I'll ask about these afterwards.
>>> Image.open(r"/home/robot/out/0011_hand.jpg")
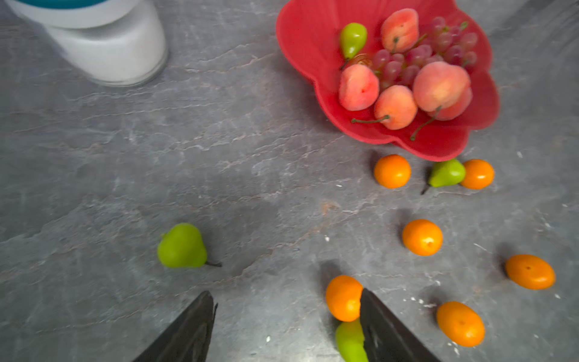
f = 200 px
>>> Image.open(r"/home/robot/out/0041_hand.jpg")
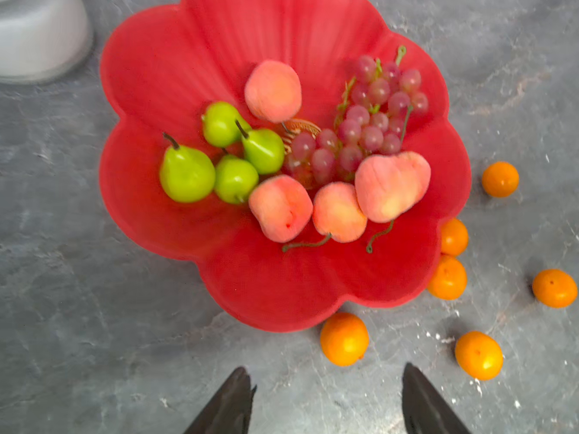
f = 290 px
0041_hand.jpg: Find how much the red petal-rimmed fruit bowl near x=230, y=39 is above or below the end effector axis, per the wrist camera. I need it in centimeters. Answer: Up by 10 centimetres
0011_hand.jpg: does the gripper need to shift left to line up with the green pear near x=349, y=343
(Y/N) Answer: N
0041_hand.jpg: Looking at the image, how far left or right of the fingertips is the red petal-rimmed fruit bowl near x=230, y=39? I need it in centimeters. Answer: Left by 7 centimetres
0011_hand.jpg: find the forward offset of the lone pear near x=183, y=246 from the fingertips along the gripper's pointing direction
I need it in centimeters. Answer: 5 centimetres
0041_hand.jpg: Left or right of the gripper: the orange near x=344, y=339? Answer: Right
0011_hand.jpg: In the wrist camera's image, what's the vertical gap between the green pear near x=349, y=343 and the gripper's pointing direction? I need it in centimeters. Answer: Down by 8 centimetres
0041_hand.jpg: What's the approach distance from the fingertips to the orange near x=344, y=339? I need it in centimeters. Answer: 7 centimetres
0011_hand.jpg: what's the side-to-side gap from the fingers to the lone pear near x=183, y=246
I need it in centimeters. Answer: Left by 7 centimetres
